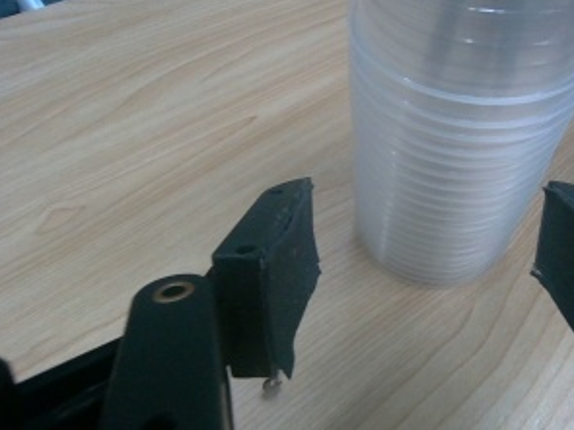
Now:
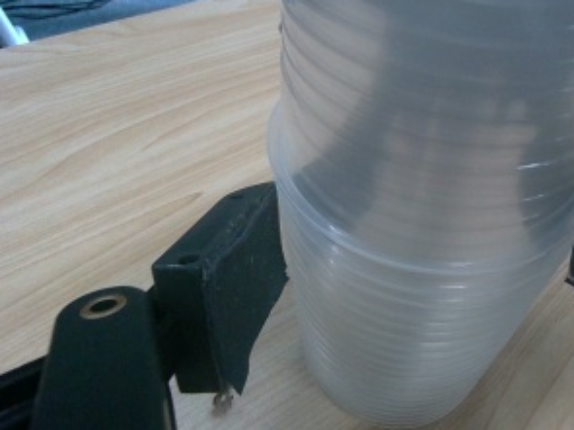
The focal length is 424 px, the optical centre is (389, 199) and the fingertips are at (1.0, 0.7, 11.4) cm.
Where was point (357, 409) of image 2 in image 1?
[402, 270]
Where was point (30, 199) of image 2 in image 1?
[113, 124]
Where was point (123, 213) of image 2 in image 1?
[193, 133]
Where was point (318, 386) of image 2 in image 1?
[372, 258]
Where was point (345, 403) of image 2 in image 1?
[395, 268]
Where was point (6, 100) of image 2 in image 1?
[74, 45]
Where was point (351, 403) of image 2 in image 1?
[400, 266]
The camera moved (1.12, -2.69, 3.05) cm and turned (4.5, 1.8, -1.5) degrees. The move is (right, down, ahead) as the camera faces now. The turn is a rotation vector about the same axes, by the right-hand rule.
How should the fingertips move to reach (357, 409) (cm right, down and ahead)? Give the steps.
Match in image 1: (402, 270)
Lens distortion: small
With the camera's turn undone = (402, 270) rotated by (-4.5, -1.8, 1.5) degrees = (386, 305)
Shift in y = 305 − 409 = -104 px
Pixels from centre = 305 − 199 = 106 px
Depth = (focal length × move down − pixels from centre × move ahead) ÷ shift = (424 × (-2.69) − 106 × 3.05) ÷ (-104) = (-1140.56 − 323.3) ÷ (-104) = -1463.86 ÷ (-104) = 14.1 cm
Right of the camera = (x − centre x) × depth ÷ focal length = (357 − 389) × 14.1 ÷ 424 = -1.1 cm
Down from the camera = (y − centre y) × depth ÷ focal length = (409 − 199) × 14.1 ÷ 424 = 7.0 cm
Offset = (right, down, depth) − fingertips = (-1.1, 7.0, 14.1) − (1.0, 0.7, 11.4) = (-2.1, 6.3, 2.7) cm
Between the fingers? no
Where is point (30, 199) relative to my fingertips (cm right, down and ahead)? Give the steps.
Match in image 1: (113, 124)
Lens distortion: small
With the camera's turn undone = (113, 124) rotated by (-4.5, -1.8, 1.5) degrees = (99, 149)
Shift in x = 99 − 30 = 69 px
Pixels from centre = 99 − 389 = -290 px
Depth = (focal length × move right − pixels from centre × move ahead) ÷ shift = (424 × 1.12 − (-290) × 3.05) ÷ 69 = (474.88 − (-884.5)) ÷ 69 = 1359.38 ÷ 69 = 19.7 cm
Right of the camera ≈ -16.9 cm
Down from the camera ≈ 0.0 cm
Offset = (right, down, depth) − fingertips = (-16.9, 0.0, 19.7) − (1.0, 0.7, 11.4) = (-17.9, -0.7, 8.3) cm
Between the fingers? no
